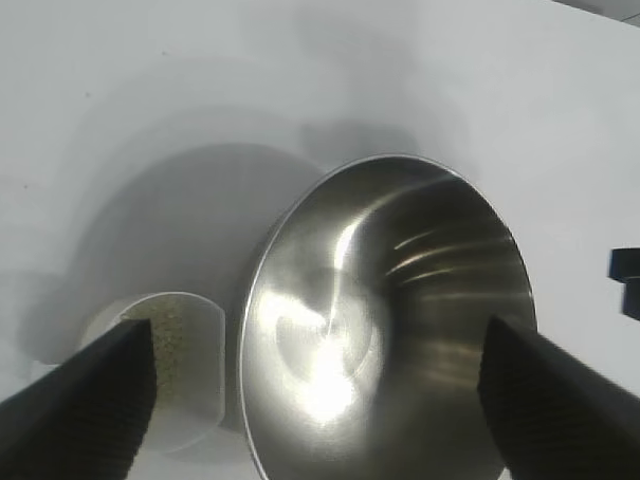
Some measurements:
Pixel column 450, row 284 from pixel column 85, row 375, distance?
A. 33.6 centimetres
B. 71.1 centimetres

A

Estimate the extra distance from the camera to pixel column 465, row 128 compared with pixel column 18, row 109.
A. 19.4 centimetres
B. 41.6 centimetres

A

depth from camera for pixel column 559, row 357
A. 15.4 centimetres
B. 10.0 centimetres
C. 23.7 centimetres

B

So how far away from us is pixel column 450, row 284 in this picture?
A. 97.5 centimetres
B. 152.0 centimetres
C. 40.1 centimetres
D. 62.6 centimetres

C

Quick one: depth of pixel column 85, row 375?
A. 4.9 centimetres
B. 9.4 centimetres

B

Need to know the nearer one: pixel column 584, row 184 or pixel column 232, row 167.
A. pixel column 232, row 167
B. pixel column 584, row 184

A

